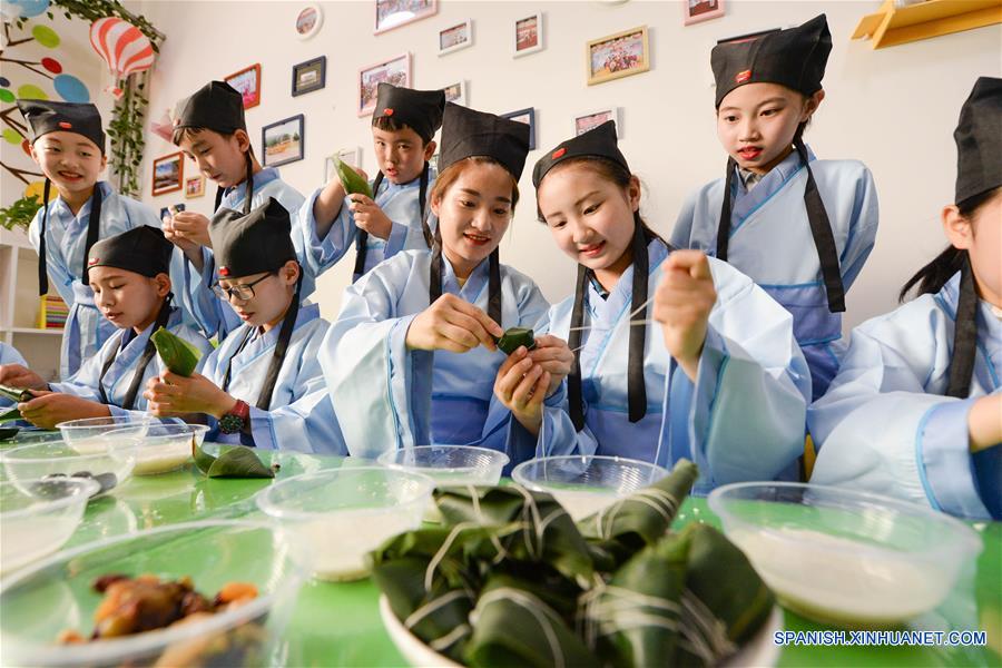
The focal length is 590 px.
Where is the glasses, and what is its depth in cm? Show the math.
Pixel: (239, 290)
Edge pixels: (216, 295), (277, 274)
Span in pixels = √((277 - 216)² + (295 - 274)²) = 65 px
Actual span ≈ 13.1 cm
Distance from the camera = focal length · actual span / span in pixels = 590 · 13.1 / 65 = 118.9 cm
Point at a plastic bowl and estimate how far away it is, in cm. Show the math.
Pixel: (846, 549)
Edge pixels: (710, 509), (955, 576)
Span in pixels = √((955 - 710)² + (576 - 509)²) = 254 px
Actual span ≈ 18.5 cm
Distance from the camera = focal length · actual span / span in pixels = 590 · 18.5 / 254 = 43.0 cm
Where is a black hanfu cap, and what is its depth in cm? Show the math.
Pixel: (775, 59)
Edge pixels: (714, 72), (831, 47)
Span in pixels = √((831 - 714)² + (72 - 47)²) = 120 px
Actual span ≈ 20.7 cm
Distance from the camera = focal length · actual span / span in pixels = 590 · 20.7 / 120 = 101.8 cm
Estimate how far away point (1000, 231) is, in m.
0.715
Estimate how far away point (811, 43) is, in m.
1.005
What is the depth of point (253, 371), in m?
1.214
